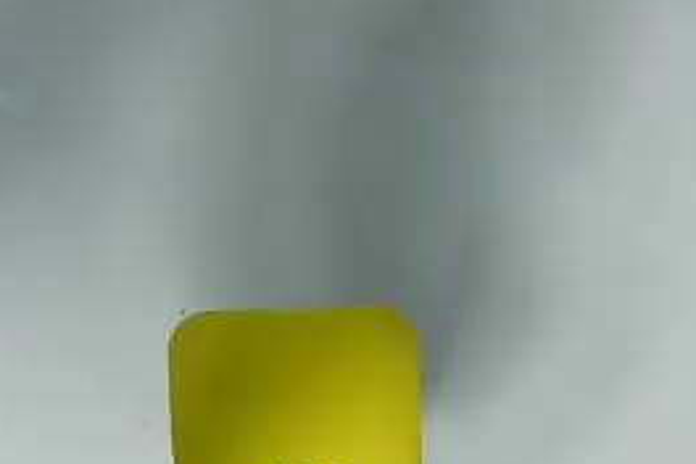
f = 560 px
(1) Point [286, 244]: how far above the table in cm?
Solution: 0.0 cm
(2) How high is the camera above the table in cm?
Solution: 17.7 cm
